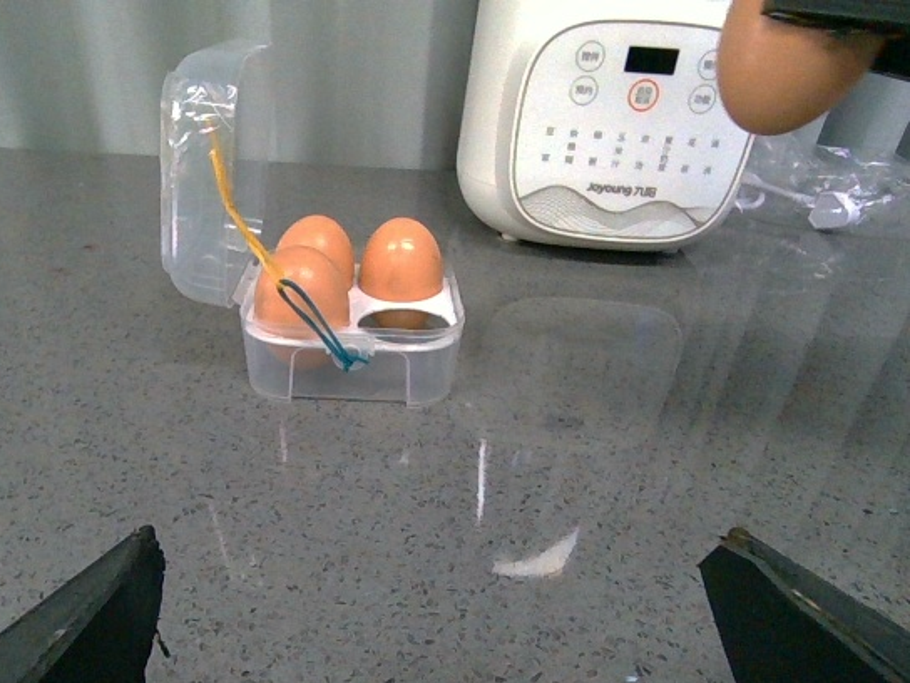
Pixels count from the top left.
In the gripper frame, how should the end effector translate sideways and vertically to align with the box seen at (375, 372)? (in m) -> To center the box seen at (375, 372) on the tool axis, the gripper moves 0.01 metres left and 0.06 metres down.
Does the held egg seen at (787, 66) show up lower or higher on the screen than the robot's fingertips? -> The held egg seen at (787, 66) is higher in the 2D image.
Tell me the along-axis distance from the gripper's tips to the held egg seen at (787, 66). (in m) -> Moving straight along its axis, the tool tip reaches the level of the held egg seen at (787, 66) after 0.12 metres.
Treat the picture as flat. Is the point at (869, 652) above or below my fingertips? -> In the picture, the point at (869, 652) is below the fingertips.
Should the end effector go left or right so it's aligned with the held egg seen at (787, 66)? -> In the photo, the held egg seen at (787, 66) is found to the right of the gripper.
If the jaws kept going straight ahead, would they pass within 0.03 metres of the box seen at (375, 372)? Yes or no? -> No
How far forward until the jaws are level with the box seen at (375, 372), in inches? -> The axial distance from the jaws to the box seen at (375, 372) is 7 inches.
